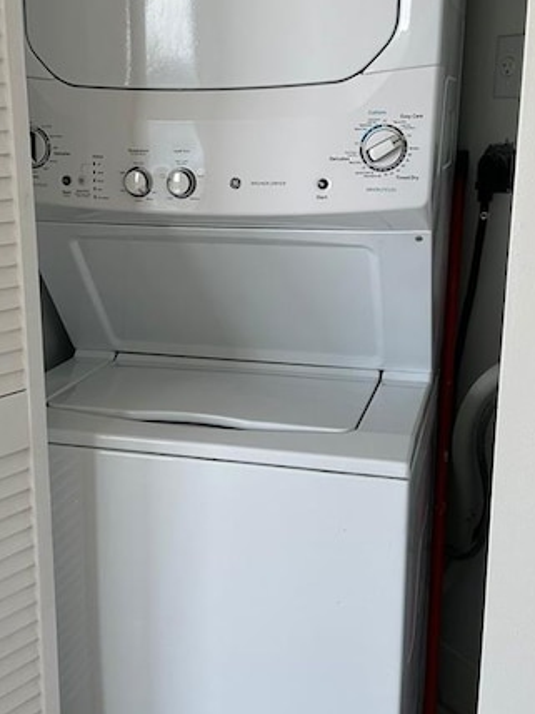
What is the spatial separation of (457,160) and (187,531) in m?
0.89

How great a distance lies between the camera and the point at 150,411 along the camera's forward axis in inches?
62.8

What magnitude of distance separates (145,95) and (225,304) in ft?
1.25

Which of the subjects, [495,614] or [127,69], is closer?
[495,614]

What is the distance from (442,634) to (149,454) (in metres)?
1.01

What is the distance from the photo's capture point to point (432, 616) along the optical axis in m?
2.01

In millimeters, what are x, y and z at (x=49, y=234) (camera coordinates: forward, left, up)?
(1722, 371, 208)

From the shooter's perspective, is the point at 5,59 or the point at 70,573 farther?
the point at 70,573

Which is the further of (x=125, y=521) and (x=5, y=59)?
(x=125, y=521)

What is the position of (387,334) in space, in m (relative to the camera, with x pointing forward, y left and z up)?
(1.72, -0.20, 0.04)

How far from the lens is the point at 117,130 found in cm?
159

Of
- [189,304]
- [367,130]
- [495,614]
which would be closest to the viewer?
[495,614]

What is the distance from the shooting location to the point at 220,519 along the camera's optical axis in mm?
1520

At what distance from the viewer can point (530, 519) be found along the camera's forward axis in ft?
3.78

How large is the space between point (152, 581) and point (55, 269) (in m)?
0.57

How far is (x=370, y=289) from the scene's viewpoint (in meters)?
1.66

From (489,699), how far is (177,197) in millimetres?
838

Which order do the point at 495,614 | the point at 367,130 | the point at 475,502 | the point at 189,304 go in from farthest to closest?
the point at 475,502 → the point at 189,304 → the point at 367,130 → the point at 495,614

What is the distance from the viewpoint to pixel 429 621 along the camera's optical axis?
199 cm

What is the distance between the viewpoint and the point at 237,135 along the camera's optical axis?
1537 millimetres

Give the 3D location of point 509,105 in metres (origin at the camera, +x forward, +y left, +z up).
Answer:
(2.01, -0.46, 0.48)

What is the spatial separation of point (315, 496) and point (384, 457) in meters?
0.11

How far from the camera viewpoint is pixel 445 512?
2037mm
